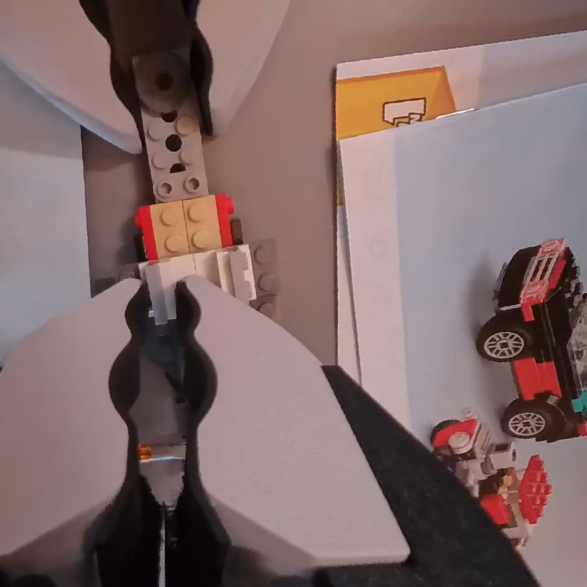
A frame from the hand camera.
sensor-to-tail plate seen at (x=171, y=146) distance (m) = 0.15
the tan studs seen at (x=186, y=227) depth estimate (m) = 0.15
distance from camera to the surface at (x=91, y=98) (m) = 0.12
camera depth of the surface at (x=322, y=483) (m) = 0.08
